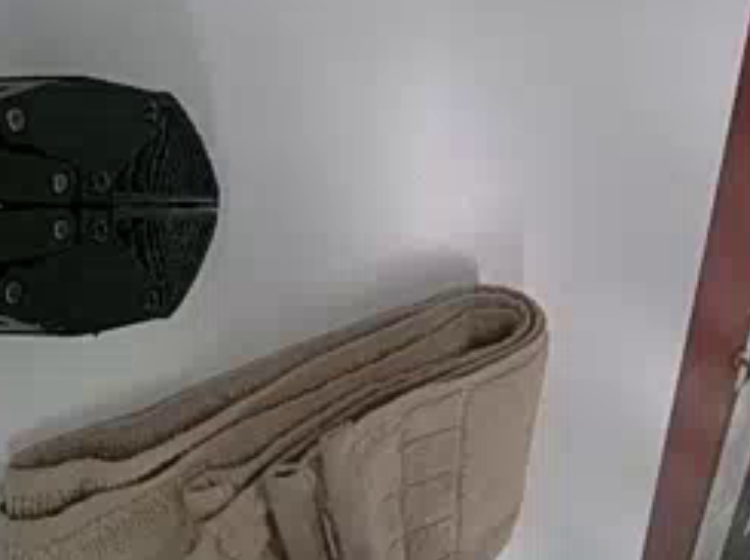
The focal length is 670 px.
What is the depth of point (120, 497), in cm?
22.2
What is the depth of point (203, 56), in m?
0.209
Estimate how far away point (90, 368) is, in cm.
22.4
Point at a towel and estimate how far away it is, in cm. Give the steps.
Pixel: (433, 451)
Endpoints: (68, 429), (531, 429)
Span in pixels = 531 - 68 = 463 px
True span ≈ 20.4 cm
Distance = focal length * true span / span in pixels = 670 * 20.4 / 463 = 29.5 cm
